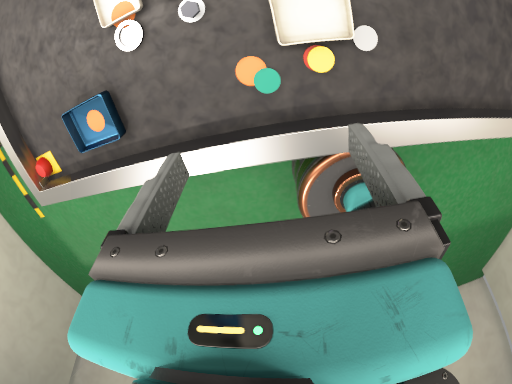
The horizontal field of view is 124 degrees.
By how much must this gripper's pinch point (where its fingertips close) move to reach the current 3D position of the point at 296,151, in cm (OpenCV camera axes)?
(7.5, -5.2, 30.5)

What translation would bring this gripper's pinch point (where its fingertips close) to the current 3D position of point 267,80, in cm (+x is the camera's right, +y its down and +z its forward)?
(1.7, -18.7, 26.9)

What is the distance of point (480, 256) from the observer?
7.419 ft

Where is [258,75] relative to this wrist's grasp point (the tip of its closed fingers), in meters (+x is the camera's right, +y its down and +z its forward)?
(0.000, -0.195, 0.263)

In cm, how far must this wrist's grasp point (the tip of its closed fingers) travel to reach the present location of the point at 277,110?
34.5

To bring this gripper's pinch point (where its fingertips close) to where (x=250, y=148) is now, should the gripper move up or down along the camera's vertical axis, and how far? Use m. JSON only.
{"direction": "up", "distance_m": 0.058}

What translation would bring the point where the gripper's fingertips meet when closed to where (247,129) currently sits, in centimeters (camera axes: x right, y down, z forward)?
(-2.3, -10.5, 33.6)

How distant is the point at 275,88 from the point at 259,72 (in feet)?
0.15

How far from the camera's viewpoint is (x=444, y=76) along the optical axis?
14.41 inches

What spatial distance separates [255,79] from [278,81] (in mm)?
44

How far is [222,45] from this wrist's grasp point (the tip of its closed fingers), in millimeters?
345

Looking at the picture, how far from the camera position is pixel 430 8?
0.914 ft

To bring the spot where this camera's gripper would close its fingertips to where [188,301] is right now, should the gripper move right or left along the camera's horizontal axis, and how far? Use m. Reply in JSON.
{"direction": "left", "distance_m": 0.021}

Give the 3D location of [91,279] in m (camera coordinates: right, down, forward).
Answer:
(-2.631, 1.399, 2.956)

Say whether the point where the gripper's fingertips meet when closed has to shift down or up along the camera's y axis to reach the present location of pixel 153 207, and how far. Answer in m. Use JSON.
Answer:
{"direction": "down", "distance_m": 0.035}

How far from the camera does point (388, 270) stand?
4.7 cm

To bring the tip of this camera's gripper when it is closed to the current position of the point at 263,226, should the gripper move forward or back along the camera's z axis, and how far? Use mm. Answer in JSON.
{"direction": "back", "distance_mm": 83}

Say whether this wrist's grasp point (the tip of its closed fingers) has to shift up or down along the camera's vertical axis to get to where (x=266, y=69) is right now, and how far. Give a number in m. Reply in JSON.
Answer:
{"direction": "up", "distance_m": 0.204}

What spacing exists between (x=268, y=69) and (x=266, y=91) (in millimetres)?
45

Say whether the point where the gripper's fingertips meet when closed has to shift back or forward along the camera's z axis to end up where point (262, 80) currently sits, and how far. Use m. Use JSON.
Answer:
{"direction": "forward", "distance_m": 0.269}
